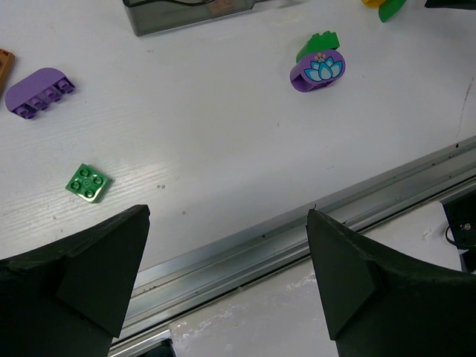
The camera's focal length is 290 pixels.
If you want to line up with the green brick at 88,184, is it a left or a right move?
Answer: left
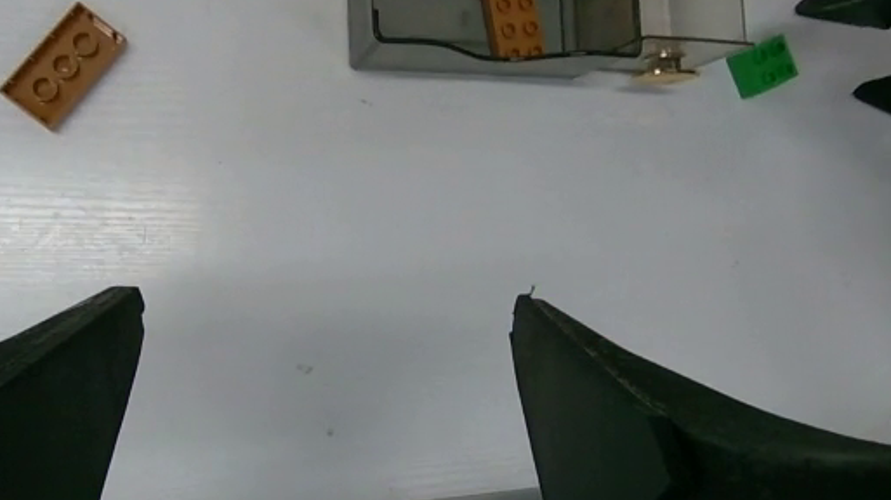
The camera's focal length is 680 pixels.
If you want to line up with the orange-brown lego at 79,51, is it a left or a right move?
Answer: left
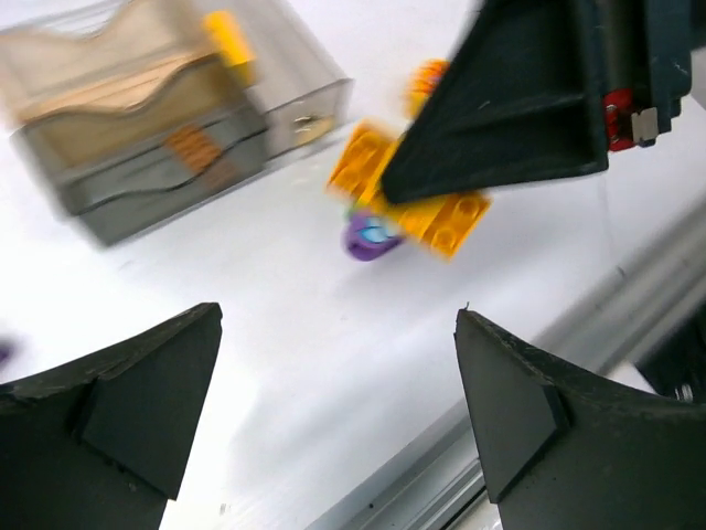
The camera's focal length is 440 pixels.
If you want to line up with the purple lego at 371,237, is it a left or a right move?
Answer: right
